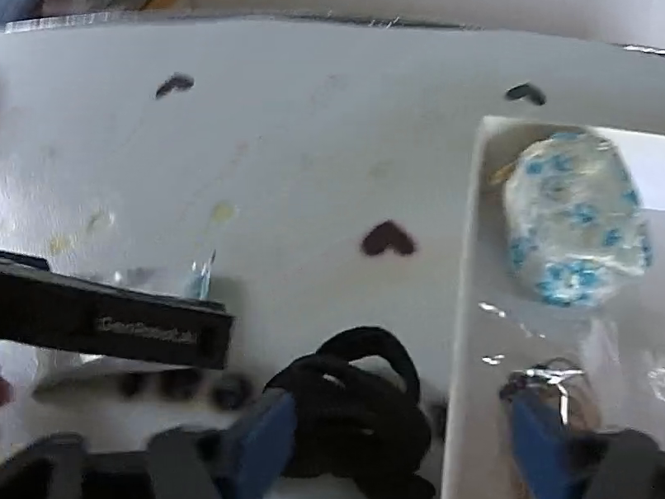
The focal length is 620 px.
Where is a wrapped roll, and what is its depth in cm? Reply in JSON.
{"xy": [573, 222], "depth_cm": 27.1}
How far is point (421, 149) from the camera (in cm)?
38.2
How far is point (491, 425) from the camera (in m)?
0.243
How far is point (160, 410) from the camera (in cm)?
25.3
